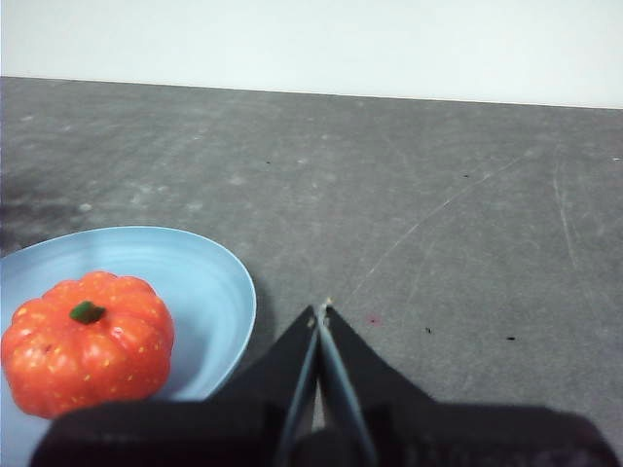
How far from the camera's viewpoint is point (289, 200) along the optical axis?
1.428ft

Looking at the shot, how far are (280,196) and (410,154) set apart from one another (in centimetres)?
18.5

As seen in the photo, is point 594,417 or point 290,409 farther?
point 594,417

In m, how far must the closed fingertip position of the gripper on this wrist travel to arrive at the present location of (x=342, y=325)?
0.02

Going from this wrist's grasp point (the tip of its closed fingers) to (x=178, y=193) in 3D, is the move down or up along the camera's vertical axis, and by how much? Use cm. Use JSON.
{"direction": "up", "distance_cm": 6.6}

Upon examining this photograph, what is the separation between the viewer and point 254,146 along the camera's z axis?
54.9 cm

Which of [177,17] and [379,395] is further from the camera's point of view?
[177,17]

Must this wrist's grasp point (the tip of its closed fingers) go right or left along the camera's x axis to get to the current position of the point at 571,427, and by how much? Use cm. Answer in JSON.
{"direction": "right", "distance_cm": 3.1}

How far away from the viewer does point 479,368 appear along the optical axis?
0.879ft

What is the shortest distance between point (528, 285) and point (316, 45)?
1.758 ft

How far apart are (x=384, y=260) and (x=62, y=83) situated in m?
0.71

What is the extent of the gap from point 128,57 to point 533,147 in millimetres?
664

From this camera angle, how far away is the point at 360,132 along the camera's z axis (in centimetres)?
59.5

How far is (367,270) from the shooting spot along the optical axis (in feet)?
1.13

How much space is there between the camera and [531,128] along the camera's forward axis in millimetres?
615

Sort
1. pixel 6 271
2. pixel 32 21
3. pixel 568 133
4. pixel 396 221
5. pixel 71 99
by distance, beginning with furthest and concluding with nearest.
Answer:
pixel 32 21 > pixel 71 99 > pixel 568 133 > pixel 396 221 > pixel 6 271

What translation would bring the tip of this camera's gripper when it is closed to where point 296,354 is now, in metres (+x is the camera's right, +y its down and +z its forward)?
(-0.005, 0.001, -0.038)

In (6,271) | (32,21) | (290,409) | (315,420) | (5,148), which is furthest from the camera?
(32,21)

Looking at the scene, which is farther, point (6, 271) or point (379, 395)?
point (6, 271)

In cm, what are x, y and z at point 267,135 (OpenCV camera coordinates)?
(-6.9, -12.8, 58.2)

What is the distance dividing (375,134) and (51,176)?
1.273ft

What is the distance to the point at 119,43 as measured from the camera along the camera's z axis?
75.2 cm

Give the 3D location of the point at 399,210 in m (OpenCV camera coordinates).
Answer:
(0.078, -0.021, 0.423)

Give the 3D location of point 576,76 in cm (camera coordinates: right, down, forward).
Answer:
(39.9, -24.2, 68.3)

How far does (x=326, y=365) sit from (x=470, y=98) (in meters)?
0.71

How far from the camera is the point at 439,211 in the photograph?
42.3 centimetres

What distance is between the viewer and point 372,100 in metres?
0.72
